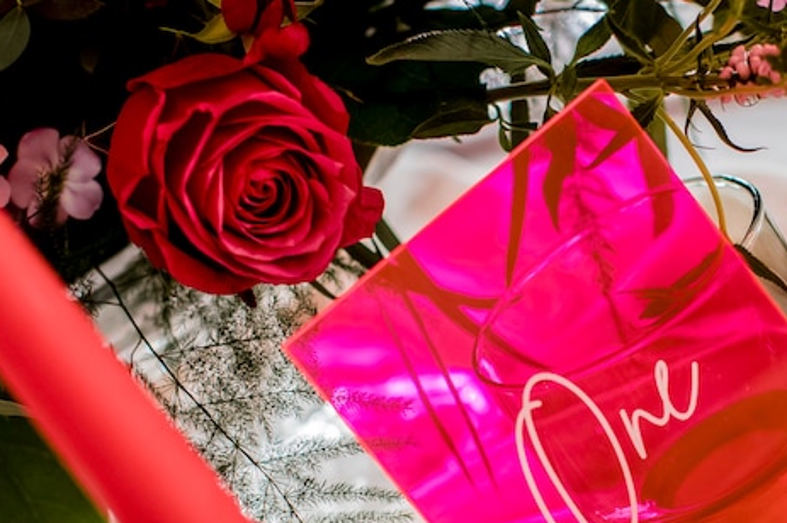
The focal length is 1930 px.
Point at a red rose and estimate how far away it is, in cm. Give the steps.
Pixel: (238, 170)
Endpoints: (119, 119), (374, 224)
Size in the image = √((374 − 119)² + (224 − 119)²) = 276 px
Real size ≈ 8.0 cm
Depth = focal length × real size ÷ size in the image = 1930 × 8.0 ÷ 276 = 55.9 cm
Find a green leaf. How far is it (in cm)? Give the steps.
Pixel: (459, 50)
Endpoints: (374, 53), (548, 56)
Size in the image = √((548 − 374)² + (56 − 53)²) = 174 px
Real size ≈ 5.2 cm
Depth = focal length × real size ÷ size in the image = 1930 × 5.2 ÷ 174 = 57.7 cm
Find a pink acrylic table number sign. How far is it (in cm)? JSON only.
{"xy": [619, 437], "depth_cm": 52.5}
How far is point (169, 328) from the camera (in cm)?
69.1
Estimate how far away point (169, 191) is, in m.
0.56
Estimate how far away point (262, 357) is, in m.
0.68
